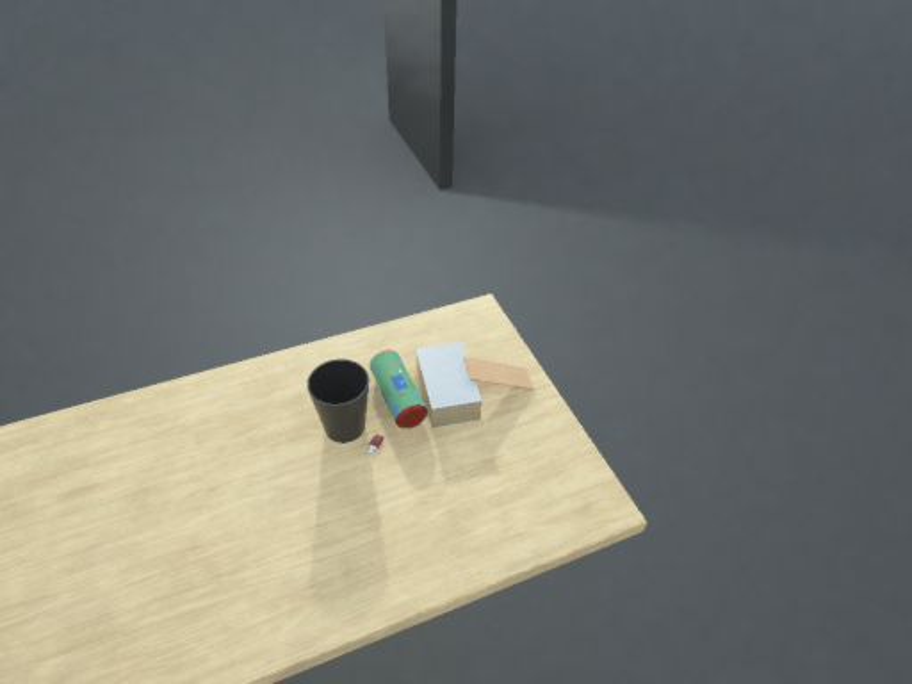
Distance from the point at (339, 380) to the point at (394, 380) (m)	0.087
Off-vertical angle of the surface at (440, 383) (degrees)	90
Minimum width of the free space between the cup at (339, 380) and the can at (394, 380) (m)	0.035
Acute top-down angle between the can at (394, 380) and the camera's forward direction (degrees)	25
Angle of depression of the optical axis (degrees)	46
